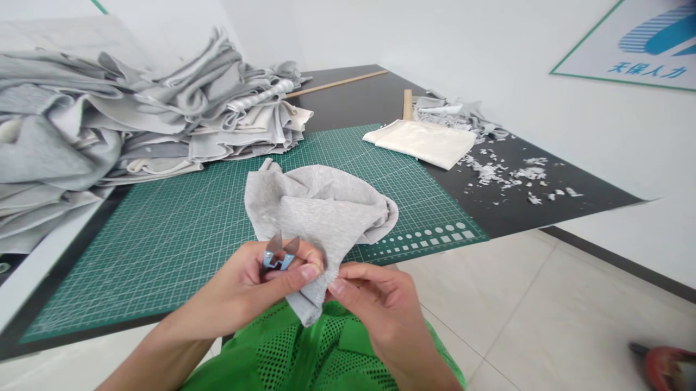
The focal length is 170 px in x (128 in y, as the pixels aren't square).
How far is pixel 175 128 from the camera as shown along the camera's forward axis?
32.9 cm

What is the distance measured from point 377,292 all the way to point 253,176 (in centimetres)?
25.8

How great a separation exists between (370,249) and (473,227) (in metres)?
0.168

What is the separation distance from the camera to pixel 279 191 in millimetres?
302

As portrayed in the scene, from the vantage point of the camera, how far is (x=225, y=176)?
14.52 inches

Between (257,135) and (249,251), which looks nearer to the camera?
(249,251)

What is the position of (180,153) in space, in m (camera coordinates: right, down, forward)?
(-0.364, -0.121, 0.370)

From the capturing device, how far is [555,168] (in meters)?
0.341

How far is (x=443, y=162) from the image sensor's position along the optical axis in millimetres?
349

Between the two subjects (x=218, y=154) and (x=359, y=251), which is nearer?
(x=359, y=251)

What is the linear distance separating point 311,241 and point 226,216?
0.212 metres

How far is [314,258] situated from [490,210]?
0.305 m

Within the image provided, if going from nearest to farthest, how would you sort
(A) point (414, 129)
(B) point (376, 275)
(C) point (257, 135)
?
(B) point (376, 275)
(C) point (257, 135)
(A) point (414, 129)

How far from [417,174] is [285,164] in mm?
290

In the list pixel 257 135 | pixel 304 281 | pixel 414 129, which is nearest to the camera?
pixel 304 281

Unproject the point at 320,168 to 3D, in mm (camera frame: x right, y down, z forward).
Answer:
(-45, -65, 316)

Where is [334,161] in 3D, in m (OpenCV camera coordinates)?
(-0.022, -0.100, 0.382)

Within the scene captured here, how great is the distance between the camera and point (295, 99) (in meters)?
0.776

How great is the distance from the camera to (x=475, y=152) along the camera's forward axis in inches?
15.00

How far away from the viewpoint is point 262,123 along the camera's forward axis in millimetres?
337

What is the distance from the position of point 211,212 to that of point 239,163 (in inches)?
6.65

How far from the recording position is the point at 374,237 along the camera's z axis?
0.794ft

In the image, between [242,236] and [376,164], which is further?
[376,164]
